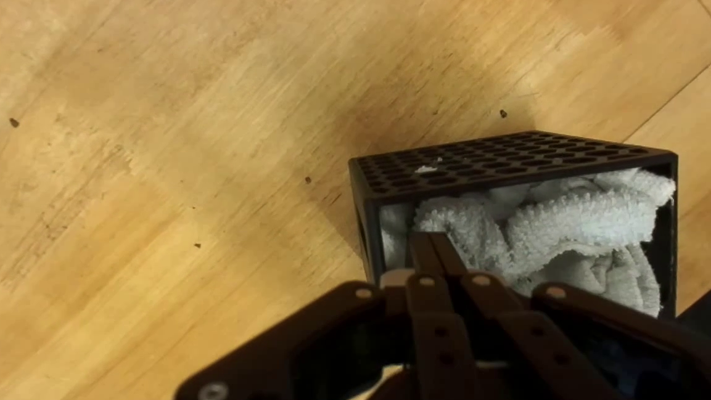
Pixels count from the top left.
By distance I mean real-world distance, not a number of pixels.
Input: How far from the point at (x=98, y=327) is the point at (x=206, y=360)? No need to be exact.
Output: 84 millimeters
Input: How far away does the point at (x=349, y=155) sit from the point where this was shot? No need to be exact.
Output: 323 millimeters
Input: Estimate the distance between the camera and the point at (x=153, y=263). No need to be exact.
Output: 332 millimeters
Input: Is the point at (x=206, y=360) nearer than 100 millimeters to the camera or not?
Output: Nope
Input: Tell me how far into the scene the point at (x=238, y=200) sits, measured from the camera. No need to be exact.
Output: 325 millimeters
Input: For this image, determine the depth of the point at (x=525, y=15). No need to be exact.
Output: 309 millimeters
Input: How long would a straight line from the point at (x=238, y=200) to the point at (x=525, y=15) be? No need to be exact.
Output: 237 millimeters
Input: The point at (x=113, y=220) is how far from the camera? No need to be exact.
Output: 323 millimeters
